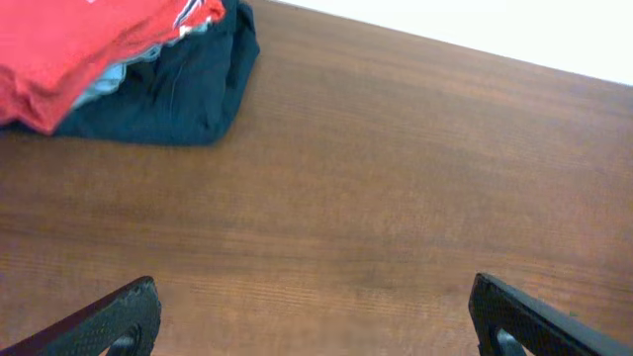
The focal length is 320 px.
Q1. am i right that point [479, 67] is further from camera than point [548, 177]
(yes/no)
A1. Yes

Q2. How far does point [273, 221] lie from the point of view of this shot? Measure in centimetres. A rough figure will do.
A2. 26

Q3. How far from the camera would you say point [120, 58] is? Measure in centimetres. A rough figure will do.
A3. 24

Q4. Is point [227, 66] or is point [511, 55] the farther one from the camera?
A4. point [511, 55]

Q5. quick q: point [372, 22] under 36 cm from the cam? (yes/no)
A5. No

